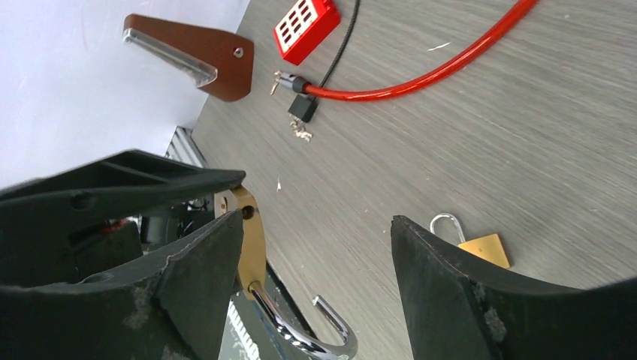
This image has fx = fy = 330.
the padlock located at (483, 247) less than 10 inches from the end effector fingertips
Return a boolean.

true

